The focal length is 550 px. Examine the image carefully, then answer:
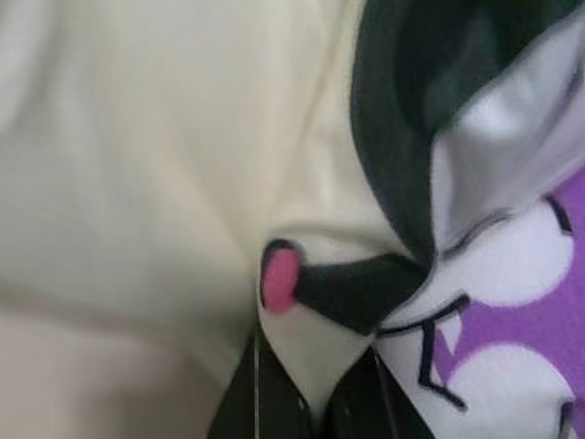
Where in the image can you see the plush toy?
(526,271)

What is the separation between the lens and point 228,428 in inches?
2.68

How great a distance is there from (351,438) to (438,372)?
3.5 cm

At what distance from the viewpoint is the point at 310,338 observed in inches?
2.84

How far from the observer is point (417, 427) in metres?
0.073

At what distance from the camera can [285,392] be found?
0.234 ft

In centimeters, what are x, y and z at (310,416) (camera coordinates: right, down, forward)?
(0.2, 2.6, 7.2)

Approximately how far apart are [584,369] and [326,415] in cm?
5.9

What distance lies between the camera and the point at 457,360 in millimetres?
101

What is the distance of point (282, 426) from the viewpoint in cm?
6.8

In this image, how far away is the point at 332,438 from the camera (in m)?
0.072

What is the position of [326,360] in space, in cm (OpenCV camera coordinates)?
(0.5, 1.9, 7.2)

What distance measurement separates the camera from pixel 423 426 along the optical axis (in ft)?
0.240

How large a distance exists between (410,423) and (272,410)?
0.019m
